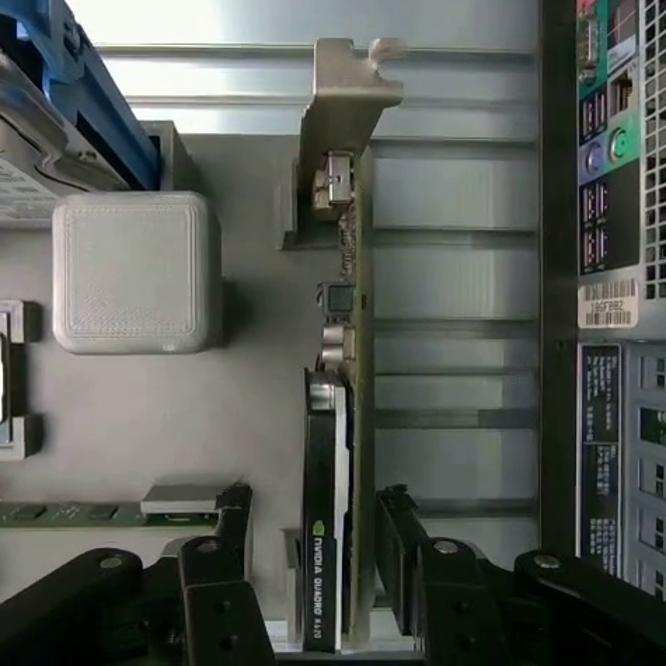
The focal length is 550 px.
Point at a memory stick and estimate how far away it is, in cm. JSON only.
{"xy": [34, 515], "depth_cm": 21.6}
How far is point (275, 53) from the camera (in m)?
0.24
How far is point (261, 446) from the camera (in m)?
0.24
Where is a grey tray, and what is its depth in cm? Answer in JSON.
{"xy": [246, 401], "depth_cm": 23.8}
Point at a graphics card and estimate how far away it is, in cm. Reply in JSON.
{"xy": [328, 454], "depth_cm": 16.1}
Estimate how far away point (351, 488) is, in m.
0.16
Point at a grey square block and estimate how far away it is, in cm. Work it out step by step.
Pixel: (136, 272)
Endpoints: (136, 192), (136, 354)
Span in pixels = 354 − 192 = 162 px
True span ≈ 2.8 cm
Distance = focal length × true span ÷ span in pixels = 550 × 2.8 ÷ 162 = 9.5 cm
